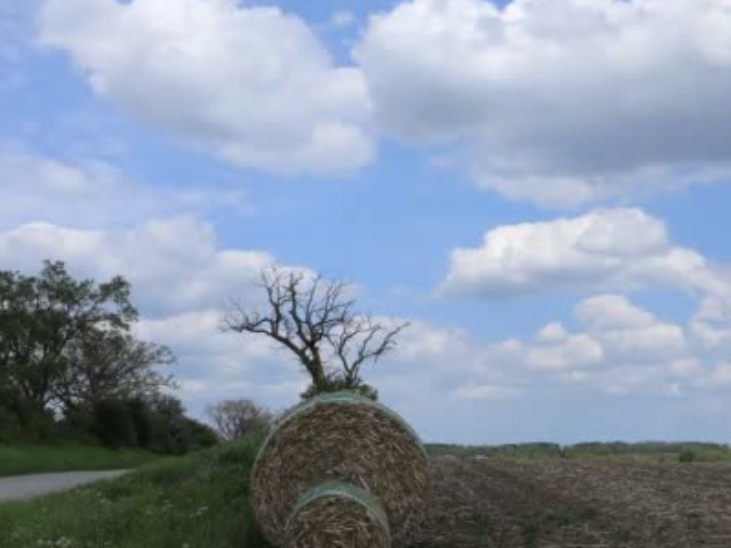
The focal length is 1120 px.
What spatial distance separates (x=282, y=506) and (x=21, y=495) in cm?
1216

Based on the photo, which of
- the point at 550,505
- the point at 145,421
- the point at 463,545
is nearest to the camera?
the point at 463,545

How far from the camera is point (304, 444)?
11.3 metres

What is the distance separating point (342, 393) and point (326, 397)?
43 centimetres

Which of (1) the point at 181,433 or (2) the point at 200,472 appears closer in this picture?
(2) the point at 200,472

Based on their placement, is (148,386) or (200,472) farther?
(148,386)

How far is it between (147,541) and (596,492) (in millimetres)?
7087

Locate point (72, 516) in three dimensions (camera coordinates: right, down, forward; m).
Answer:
(-3.27, 2.71, 12.63)

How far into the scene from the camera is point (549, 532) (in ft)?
37.9

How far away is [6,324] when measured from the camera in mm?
68797

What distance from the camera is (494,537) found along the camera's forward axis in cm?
1158

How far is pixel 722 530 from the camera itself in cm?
1110

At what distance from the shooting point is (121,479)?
852 inches

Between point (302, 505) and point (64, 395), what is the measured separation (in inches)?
2450

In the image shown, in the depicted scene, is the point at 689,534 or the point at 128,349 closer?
the point at 689,534

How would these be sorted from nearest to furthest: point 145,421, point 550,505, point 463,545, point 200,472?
1. point 463,545
2. point 550,505
3. point 200,472
4. point 145,421

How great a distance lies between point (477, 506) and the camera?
14478mm

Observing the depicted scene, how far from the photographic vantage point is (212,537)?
462 inches

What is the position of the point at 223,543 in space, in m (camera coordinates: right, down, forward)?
(-1.44, 2.74, 11.43)

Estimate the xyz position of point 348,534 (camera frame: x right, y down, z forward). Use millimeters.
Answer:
(-150, 2251, 9692)

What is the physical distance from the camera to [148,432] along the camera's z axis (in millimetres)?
65932

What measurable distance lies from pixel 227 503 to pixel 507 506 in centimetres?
364

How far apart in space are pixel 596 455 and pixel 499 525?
19028 millimetres
